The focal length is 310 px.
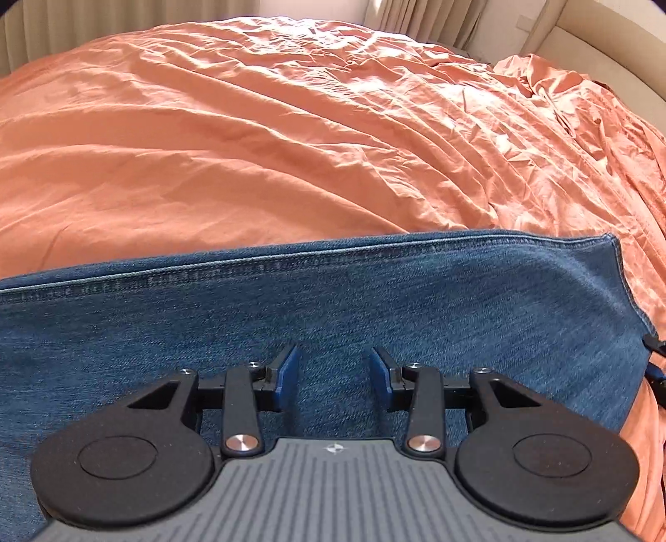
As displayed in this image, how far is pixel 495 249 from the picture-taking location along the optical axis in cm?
21.9

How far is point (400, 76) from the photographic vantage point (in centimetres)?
47.8

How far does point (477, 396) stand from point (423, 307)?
11.1 centimetres

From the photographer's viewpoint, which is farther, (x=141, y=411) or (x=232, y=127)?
(x=232, y=127)

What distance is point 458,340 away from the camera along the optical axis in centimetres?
18.6

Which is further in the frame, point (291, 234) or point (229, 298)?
point (291, 234)

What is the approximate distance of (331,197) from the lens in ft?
0.76

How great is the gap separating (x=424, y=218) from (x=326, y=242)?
99 mm

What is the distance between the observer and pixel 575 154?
475 millimetres

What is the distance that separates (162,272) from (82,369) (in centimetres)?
7.6

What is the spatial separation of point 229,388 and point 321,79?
0.46 metres

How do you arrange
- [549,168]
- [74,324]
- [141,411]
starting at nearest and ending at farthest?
[141,411]
[74,324]
[549,168]

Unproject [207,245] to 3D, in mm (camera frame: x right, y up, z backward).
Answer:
(-88, 22, -193)

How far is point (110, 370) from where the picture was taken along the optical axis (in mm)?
129

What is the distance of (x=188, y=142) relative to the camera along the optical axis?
244 millimetres

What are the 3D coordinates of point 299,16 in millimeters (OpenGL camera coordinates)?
(-210, 1337, -1162)

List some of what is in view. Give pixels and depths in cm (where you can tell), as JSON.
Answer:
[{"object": "beige headboard", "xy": [591, 45]}, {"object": "orange bedsheet", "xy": [291, 125], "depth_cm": 29.1}]

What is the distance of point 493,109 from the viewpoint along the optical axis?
1.706 ft
